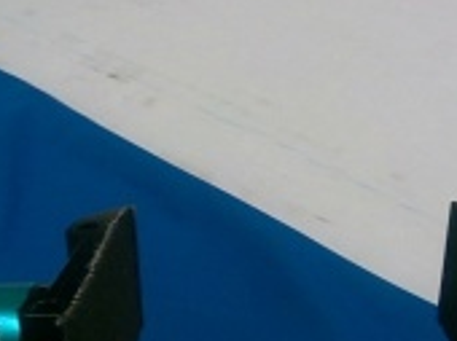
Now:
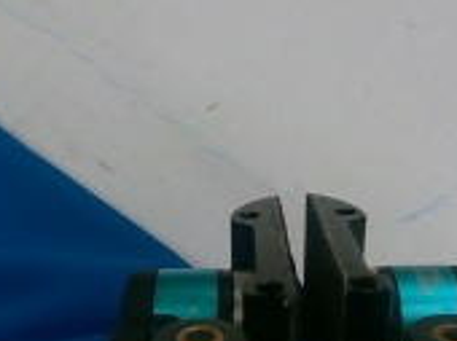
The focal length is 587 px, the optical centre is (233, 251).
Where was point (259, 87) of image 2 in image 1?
[428, 162]
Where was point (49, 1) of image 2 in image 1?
[248, 110]
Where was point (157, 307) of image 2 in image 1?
on the gripper
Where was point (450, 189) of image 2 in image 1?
out of view
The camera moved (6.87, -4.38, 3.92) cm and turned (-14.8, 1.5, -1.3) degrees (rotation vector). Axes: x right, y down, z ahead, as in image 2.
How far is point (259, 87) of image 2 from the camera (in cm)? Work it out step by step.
Same point in image 1: (428, 162)
Lens distortion: small
Corrected for the turn = (428, 162) rotated by (14.8, -1.5, 1.3) degrees = (429, 3)
Disparity in x = 429 - 259 = 170 px
Pixels from centre = 429 - 233 = 196 px
Depth = (focal length * move right - pixels from centre * move ahead) / disparity = (587 * 6.87 - 196 * 3.92) / 170 = (4032.69 - 768.32) / 170 = 3264.37 / 170 = 19.2 cm
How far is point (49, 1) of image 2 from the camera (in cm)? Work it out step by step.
Same point in image 1: (248, 110)
Lens distortion: small
Corrected for the turn = (248, 110) rotated by (14.8, -1.5, 1.3) degrees = (239, -65)
Disparity in x = 239 - 49 = 190 px
Pixels from centre = 239 - 233 = 6 px
Depth = (focal length * move right - pixels from centre * move ahead) / disparity = (587 * 6.87 - 6 * 3.92) / 190 = (4032.69 - 23.52) / 190 = 4009.17 / 190 = 21.1 cm
